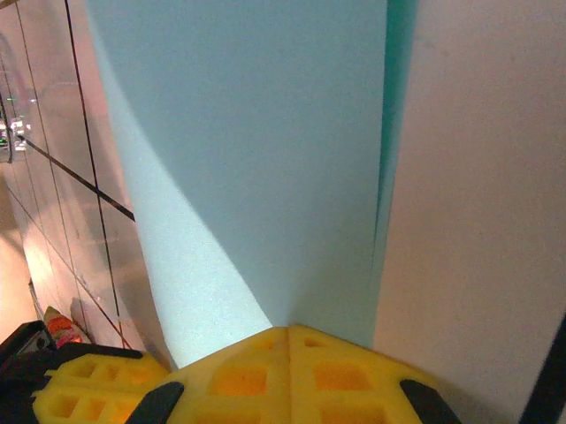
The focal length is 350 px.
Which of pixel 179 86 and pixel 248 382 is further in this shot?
pixel 179 86

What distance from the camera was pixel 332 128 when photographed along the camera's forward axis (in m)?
0.063

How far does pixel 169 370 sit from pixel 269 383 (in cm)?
13.0

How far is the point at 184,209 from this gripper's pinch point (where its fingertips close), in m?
0.052

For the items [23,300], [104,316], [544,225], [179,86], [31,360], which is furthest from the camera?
[23,300]

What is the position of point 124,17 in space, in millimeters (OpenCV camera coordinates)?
(-47, -59, 102)

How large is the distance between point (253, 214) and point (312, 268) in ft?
0.067

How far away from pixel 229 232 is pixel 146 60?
5.6 cm

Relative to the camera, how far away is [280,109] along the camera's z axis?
7.0 centimetres

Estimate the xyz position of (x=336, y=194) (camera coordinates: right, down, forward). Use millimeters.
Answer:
(10, -4, 67)

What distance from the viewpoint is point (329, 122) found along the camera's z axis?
6.3cm

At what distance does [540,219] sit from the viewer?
4.5cm

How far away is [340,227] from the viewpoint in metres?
0.068

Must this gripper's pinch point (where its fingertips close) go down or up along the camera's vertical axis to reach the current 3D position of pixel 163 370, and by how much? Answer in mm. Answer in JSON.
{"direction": "down", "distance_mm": 41}

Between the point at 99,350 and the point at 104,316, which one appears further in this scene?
the point at 104,316

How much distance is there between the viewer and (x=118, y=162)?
0.142m

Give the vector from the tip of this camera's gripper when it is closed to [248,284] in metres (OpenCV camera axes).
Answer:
(-0.011, -0.015, 0.003)

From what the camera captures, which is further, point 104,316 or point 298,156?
point 104,316

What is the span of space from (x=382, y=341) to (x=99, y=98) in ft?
0.441

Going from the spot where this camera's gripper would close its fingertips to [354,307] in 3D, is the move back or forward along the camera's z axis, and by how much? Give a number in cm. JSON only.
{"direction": "back", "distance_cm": 2.1}

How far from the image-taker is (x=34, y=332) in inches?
7.43

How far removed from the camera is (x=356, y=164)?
0.202 ft

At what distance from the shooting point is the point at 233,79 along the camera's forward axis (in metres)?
0.077

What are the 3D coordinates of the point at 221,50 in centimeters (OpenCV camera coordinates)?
(-1.4, -3.6, 7.7)

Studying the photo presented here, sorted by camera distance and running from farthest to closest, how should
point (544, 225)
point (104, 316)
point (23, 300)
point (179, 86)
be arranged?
1. point (23, 300)
2. point (104, 316)
3. point (179, 86)
4. point (544, 225)

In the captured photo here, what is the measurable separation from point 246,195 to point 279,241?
0.046 feet
